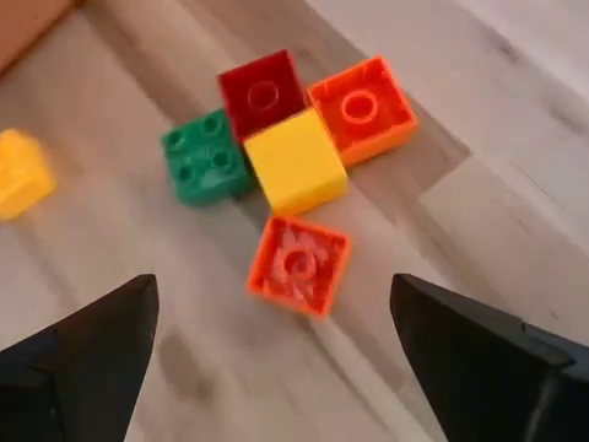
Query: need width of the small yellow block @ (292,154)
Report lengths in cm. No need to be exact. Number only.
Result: 3
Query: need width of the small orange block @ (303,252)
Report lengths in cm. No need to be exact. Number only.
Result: 3
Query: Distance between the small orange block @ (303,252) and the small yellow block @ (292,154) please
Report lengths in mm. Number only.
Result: 37
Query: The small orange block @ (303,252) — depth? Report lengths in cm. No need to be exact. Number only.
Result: 15
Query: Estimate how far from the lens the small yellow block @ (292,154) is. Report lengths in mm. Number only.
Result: 148
